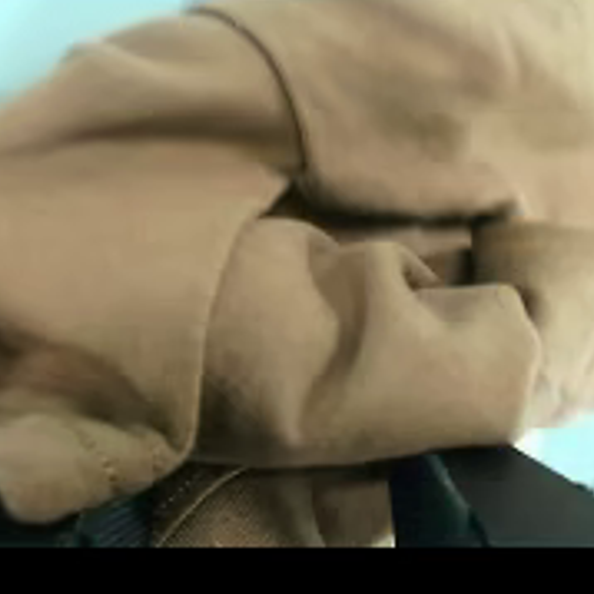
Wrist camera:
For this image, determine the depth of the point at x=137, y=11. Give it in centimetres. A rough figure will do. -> approx. 15 cm
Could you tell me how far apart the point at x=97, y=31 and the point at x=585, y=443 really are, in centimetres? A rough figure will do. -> approx. 35 cm
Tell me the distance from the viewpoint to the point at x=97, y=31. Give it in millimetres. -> approx. 152 mm
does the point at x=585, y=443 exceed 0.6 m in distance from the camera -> nope
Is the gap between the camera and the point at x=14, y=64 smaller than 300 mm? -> yep
